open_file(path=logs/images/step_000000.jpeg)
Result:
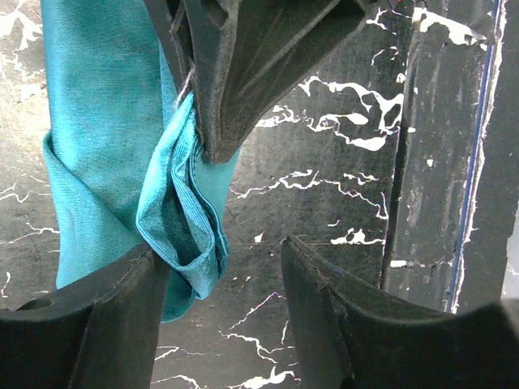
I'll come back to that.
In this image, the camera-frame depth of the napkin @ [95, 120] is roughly 16.3 centimetres.
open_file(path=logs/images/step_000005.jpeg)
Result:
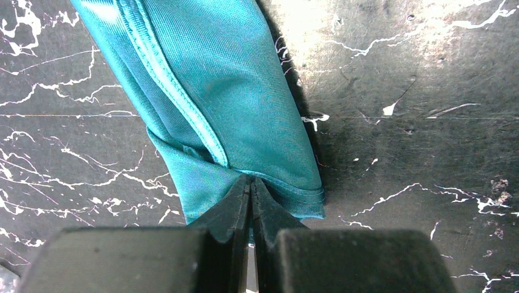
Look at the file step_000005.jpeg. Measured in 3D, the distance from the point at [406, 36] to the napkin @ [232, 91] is 7.7 centimetres.
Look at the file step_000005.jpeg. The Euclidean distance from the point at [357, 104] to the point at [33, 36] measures 21.4 centimetres.
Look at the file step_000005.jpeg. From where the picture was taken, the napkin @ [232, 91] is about 12.2 centimetres away.
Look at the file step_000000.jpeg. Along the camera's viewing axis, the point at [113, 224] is 16.3 centimetres out.
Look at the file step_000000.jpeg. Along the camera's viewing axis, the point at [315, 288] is 9.0 centimetres out.
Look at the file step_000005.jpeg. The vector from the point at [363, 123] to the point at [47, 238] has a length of 30.5 centimetres.
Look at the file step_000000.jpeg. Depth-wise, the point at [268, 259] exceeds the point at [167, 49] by 11.0 centimetres.
